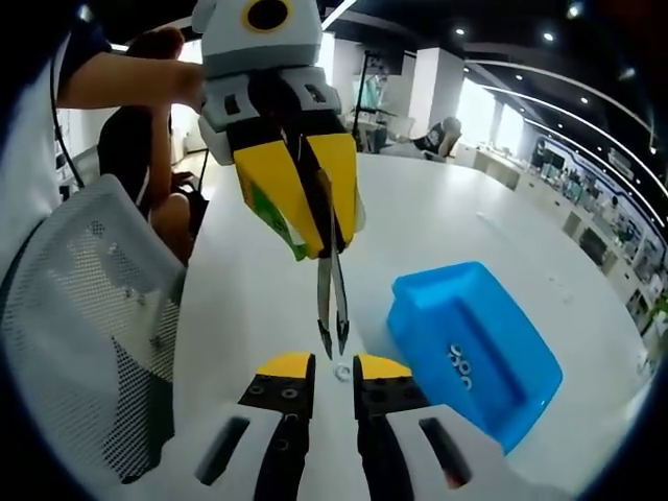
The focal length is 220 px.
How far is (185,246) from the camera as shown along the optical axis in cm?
56.4

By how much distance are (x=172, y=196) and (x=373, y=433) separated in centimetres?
70.4

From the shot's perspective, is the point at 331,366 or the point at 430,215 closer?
the point at 331,366

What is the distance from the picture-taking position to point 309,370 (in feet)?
0.288

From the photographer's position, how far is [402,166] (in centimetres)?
66.2

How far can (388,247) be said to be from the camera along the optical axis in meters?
0.298

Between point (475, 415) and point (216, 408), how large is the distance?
18.1 cm

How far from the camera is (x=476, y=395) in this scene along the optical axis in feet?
0.454

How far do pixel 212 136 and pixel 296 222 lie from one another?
6.0 cm

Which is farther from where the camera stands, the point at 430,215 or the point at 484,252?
the point at 430,215

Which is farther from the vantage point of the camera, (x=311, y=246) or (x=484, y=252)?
(x=484, y=252)

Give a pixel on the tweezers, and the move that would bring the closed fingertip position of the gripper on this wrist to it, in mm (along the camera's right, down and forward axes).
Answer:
(331,273), offset (-6, -55, -43)

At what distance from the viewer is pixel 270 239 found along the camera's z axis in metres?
0.286

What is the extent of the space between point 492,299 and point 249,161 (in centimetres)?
24.2

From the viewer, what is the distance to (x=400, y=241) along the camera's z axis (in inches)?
12.32

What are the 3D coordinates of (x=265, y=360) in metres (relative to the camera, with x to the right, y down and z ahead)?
(-0.057, 0.086, 0.161)

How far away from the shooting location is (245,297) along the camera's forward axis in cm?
20.8

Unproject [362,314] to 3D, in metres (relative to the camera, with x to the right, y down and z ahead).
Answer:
(0.026, 0.057, 0.208)
